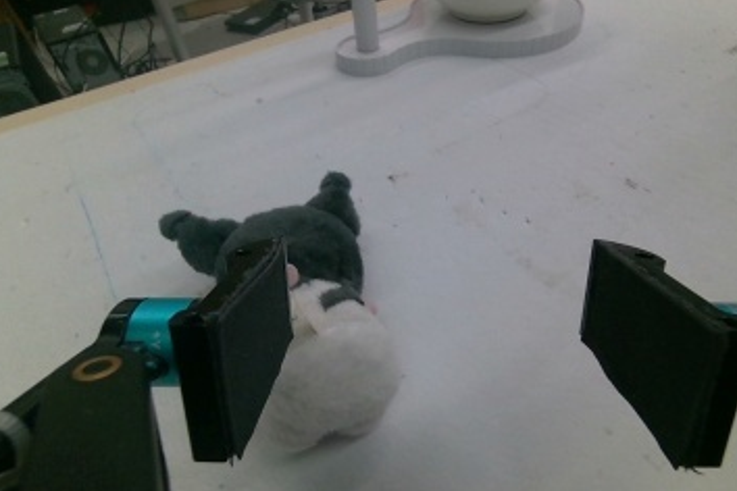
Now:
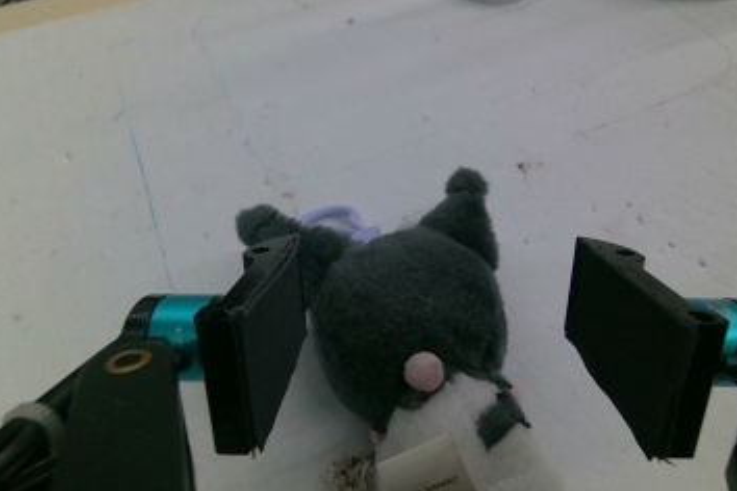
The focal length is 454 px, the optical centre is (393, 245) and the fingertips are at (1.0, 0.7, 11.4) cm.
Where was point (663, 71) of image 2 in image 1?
[497, 103]
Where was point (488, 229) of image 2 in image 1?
[350, 208]
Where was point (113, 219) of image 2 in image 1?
[65, 258]
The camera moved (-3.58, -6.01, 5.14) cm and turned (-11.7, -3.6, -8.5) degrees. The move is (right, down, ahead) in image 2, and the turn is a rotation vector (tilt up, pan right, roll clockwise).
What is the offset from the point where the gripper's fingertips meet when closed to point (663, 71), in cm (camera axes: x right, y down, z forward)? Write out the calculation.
Match in image 1: (497, 103)
Lens distortion: small
Without the rotation = (497, 103) rotated by (11.7, 3.6, 8.5) degrees = (568, 11)
Shift in x = 568 - 663 = -95 px
Pixels from centre = 568 - 393 = 175 px
Depth = (focal length · move right - pixels from centre · move ahead) / shift = (454 · (-3.58) - 175 · 5.14) / (-95) = (-1625.32 - 899.5) / (-95) = -2524.82 / (-95) = 26.6 cm
Right of the camera ≈ 16.0 cm
Down from the camera ≈ -10.3 cm
Offset = (right, down, depth) - fingertips = (16.0, -10.3, 26.6) - (1.0, 0.7, 11.4) = (15.0, -11.0, 15.2) cm
Between the fingers? no
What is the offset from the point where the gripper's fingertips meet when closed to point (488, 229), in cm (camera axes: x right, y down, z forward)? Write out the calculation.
Match in image 1: (350, 208)
Lens distortion: small
Without the rotation = (350, 208) rotated by (11.7, 3.6, 8.5) degrees = (391, 108)
Shift in y = 108 - 229 = -121 px
Pixels from centre = 108 - 245 = -137 px
Depth = (focal length · move down - pixels from centre · move ahead) / shift = (454 · (-6.01) - (-137) · 5.14) / (-121) = (-2728.54 - (-704.18)) / (-121) = -2024.36 / (-121) = 16.7 cm
Right of the camera = (x - centre x) · depth / focal length = (488 - 393) · 16.7 / 454 = 3.5 cm
Down from the camera = (y - centre y) · depth / focal length = (229 - 245) · 16.7 / 454 = -0.6 cm
Offset = (right, down, depth) - fingertips = (3.5, -0.6, 16.7) - (1.0, 0.7, 11.4) = (2.5, -1.3, 5.3) cm
Between the fingers? no
